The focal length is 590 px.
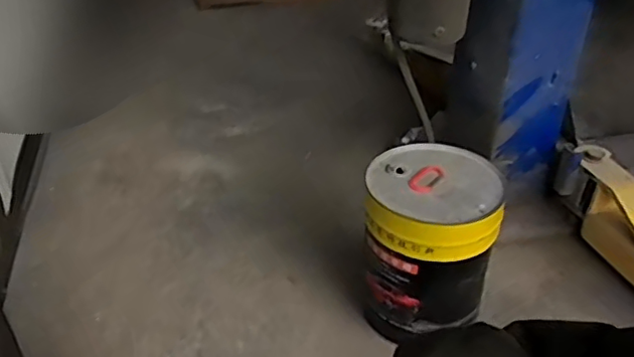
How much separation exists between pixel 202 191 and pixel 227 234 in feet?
0.60

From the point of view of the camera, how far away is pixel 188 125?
6.249 feet

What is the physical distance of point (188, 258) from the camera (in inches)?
56.40

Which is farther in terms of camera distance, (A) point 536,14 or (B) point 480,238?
(A) point 536,14

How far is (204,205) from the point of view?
1579 millimetres

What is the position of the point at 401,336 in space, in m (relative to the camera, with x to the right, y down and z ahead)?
(0.168, 0.316, 1.185)

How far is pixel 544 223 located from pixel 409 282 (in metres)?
0.53

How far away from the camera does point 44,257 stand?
4.296ft

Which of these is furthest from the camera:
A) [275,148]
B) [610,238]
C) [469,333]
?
[275,148]

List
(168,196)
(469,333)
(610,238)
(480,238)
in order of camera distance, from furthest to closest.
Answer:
1. (168,196)
2. (610,238)
3. (480,238)
4. (469,333)

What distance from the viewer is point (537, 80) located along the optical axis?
1.30 m

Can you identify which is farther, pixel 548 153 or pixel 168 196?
pixel 168 196

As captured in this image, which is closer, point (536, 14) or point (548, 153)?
point (536, 14)

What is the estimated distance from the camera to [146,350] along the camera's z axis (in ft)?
3.92

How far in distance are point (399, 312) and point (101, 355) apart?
0.59 m

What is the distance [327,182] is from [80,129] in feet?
2.63

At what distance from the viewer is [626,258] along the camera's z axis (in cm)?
132.1

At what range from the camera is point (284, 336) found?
1231 millimetres

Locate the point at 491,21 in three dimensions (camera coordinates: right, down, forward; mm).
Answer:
(386, -347, 1316)

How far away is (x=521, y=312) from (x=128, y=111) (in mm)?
1324

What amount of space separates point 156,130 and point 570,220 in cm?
125.7

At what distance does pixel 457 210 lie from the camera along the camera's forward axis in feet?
3.50

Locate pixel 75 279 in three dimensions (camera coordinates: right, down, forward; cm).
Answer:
(-52.4, 21.9, 129.5)
